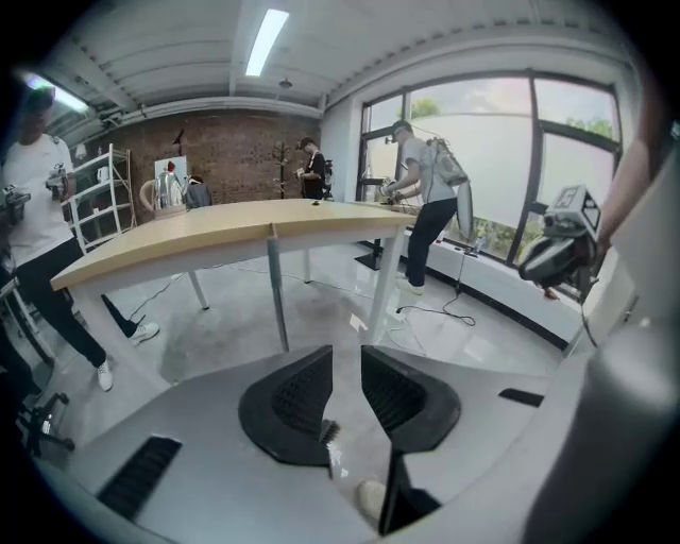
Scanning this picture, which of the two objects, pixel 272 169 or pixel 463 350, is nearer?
pixel 463 350

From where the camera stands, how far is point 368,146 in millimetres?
2201

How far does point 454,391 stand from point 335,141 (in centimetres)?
328.6

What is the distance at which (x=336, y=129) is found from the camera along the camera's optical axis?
2.245m

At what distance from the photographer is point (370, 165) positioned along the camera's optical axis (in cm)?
229.6

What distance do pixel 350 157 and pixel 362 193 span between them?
628mm

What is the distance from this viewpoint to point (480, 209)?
1307mm

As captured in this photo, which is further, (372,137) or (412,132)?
(372,137)

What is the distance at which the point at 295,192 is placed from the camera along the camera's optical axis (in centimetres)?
284.1

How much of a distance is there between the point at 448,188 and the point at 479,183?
2.805 feet

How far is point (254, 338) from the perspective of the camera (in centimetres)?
79.4

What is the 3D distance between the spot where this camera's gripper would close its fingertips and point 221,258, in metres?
0.267

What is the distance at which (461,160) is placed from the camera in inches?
50.41

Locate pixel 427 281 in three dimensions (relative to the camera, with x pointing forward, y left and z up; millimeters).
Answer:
(1564, -884, -86)

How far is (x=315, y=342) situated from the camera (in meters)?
0.825

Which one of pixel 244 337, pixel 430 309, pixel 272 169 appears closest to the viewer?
pixel 244 337

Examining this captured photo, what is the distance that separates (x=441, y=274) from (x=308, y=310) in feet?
4.593

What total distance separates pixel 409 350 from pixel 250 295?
3.785ft

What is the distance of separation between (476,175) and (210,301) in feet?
8.763

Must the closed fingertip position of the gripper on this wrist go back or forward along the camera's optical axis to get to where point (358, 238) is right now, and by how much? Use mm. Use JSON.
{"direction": "forward", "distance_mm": 290}

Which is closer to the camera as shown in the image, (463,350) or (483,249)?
(463,350)

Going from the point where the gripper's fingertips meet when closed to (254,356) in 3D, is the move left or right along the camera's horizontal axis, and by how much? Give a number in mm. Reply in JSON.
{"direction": "left", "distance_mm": 452}

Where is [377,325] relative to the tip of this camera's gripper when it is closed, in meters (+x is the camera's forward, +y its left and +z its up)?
(0.592, -0.150, -0.187)

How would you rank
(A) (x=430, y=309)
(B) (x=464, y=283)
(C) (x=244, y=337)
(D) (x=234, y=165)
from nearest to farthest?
1. (C) (x=244, y=337)
2. (A) (x=430, y=309)
3. (B) (x=464, y=283)
4. (D) (x=234, y=165)

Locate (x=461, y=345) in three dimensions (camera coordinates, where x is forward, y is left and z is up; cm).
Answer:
(82.6, -74.6, -46.0)

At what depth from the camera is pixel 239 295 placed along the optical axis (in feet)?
3.632

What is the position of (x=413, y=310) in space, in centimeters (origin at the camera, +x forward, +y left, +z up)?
(112.4, -52.7, -28.3)
